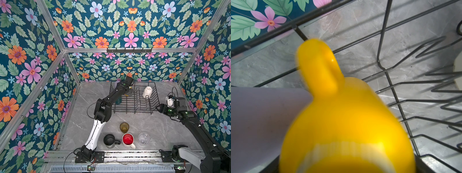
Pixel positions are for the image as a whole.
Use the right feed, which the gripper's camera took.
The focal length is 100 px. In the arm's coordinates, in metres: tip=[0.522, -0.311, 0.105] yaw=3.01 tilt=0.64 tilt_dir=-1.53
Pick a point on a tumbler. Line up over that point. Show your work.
Tumbler: pixel (253, 119)
Going straight down, the gripper lands at: (353, 125)
Error right in the image ≈ -0.068 m
Error up in the image ≈ 0.024 m
Image right, in the arm's axes = (cos(yaw), sin(yaw)) = (cos(3.01), sin(3.01)) = (-0.991, 0.131)
Image up, in the arm's axes = (-sin(yaw), cos(yaw)) = (-0.131, -0.991)
Move = error right × image right + error up × image up = -0.068 × (-0.991, 0.131) + 0.024 × (-0.131, -0.991) = (0.064, -0.033) m
Goal = tip + move = (0.522, -0.311) + (0.064, -0.033) = (0.586, -0.344) m
Distance to move = √(0.064² + (-0.033)²) = 0.072 m
Lined up to begin with (within 0.02 m)? 0.072 ≥ 0.02, so no
